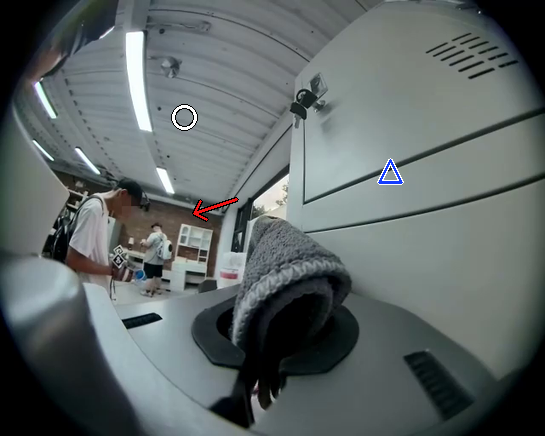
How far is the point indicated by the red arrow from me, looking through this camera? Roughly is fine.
Around 12 feet.
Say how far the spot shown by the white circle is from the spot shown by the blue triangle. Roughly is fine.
My estimate is 7 feet.
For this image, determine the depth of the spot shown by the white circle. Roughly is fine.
Somewhere near 4 feet.
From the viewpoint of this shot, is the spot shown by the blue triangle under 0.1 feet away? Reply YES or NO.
NO
